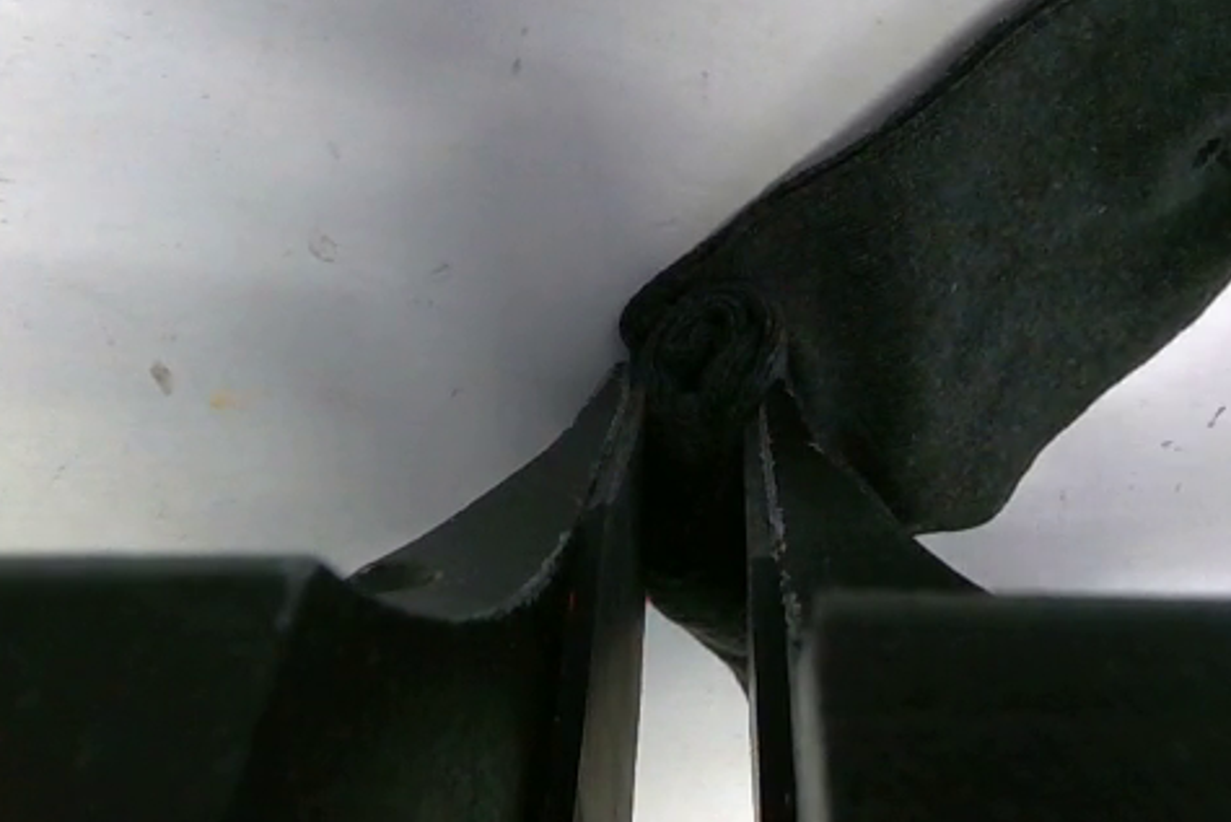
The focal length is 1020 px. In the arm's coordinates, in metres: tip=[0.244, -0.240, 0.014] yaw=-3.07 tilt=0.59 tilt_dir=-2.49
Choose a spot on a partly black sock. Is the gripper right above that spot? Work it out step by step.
Partly black sock: at (965, 276)
Going straight down, the gripper lands at: (704, 391)
Offset right in the image ≈ 0.046 m
Offset up in the image ≈ 0.008 m
Image right, in the arm's axes = (cos(yaw), sin(yaw)) = (cos(-3.07), sin(-3.07)) = (-0.997, -0.072)
Image up, in the arm's axes = (-sin(yaw), cos(yaw)) = (0.072, -0.997)
Move = offset right × image right + offset up × image up = 0.046 × (-0.997, -0.072) + 0.008 × (0.072, -0.997) = (-0.045, -0.011) m
New position = tip + move = (0.244, -0.240) + (-0.045, -0.011) = (0.199, -0.251) m
Length of the move = √((-0.045)² + (-0.011)²) = 0.046 m
Lined up (within 0.02 m)? 0.046 ≥ 0.02, so no
